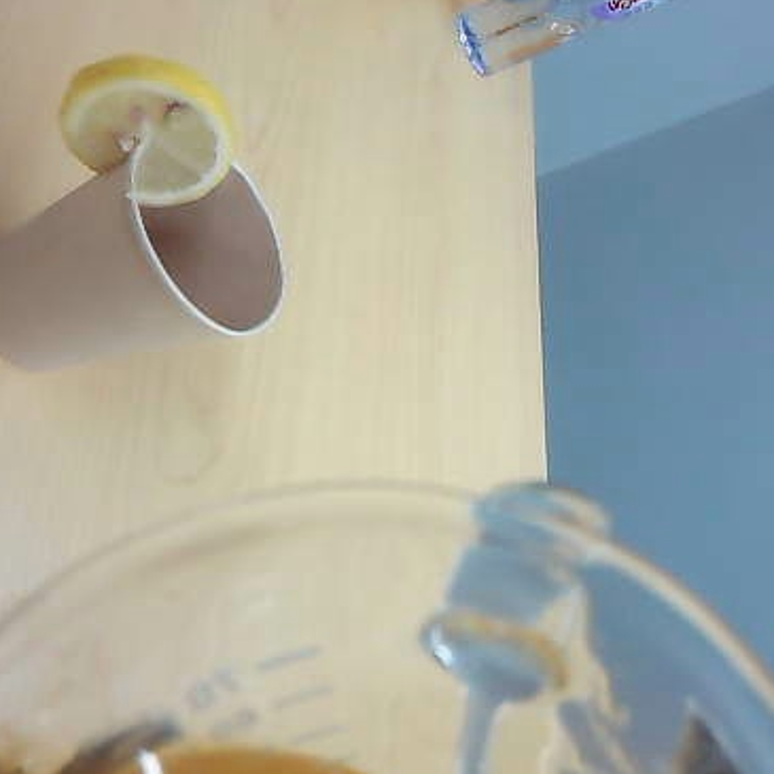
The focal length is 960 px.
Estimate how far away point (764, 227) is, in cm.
216.8
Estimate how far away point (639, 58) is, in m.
2.344
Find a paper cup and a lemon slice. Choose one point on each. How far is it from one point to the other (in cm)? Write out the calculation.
Paper cup: pixel (100, 278), depth: about 32.0 cm
Lemon slice: pixel (151, 111), depth: about 31.3 cm
Offset in the image plane: about 5.7 cm
Depth offset = 32.0 - 31.3 = 0.7 cm
Straight-line distance = sqrt(offset in the image plane^2 + depth offset^2) = sqrt(5.7^2 + 0.7^2) = 5.7 cm
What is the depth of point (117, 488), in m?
0.391
